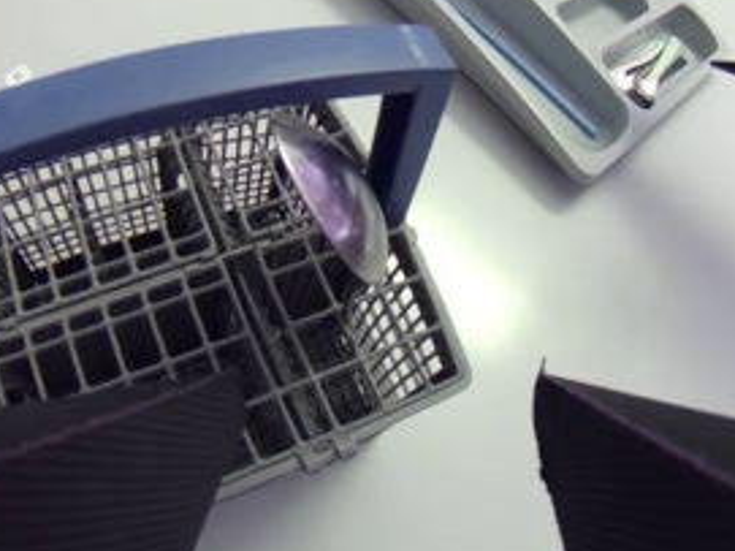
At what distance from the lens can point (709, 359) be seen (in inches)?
14.92

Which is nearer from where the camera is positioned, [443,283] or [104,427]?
[104,427]

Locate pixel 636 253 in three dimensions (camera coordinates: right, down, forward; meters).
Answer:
(0.186, -0.013, 0.400)

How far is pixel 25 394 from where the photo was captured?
0.174 m

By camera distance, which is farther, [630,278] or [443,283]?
[630,278]

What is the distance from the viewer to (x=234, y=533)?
280mm

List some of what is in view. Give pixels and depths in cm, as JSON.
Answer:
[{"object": "spoon", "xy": [326, 194], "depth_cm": 13.4}]

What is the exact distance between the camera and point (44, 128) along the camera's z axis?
10.4 cm

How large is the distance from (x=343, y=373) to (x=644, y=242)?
293 mm

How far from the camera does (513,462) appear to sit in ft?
1.061

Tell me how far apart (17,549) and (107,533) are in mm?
18

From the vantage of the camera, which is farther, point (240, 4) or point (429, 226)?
point (240, 4)

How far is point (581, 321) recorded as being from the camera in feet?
1.212

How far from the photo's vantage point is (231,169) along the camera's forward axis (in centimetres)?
22.8

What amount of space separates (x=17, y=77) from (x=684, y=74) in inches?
21.74

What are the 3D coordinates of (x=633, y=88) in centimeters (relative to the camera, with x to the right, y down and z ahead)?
(21.7, -15.2, 45.3)

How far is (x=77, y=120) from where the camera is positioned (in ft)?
0.348

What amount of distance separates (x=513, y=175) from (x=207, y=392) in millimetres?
343
